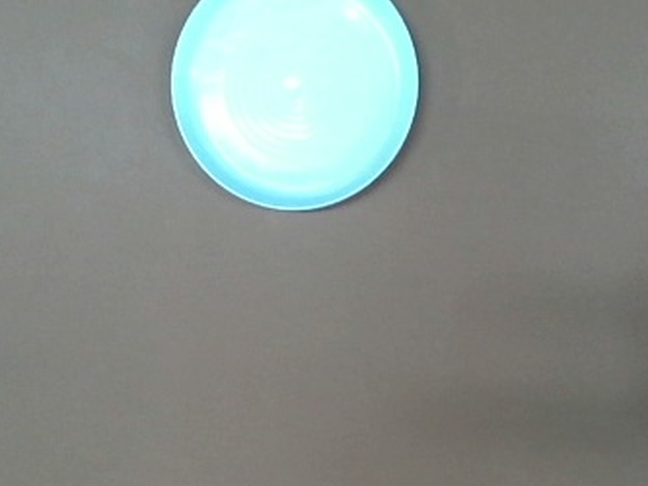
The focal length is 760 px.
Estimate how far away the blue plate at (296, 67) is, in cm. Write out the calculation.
Physical size ≈ 18.4 cm
Opposite edges: (172, 82), (417, 82)
Size in pixels = 417 − 172 = 245 px
Depth = focal length × physical size ÷ size in pixels = 760 × 18.4 ÷ 245 = 57.1 cm
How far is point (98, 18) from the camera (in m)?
0.580
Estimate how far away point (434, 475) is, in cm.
61.5
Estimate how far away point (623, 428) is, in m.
0.600
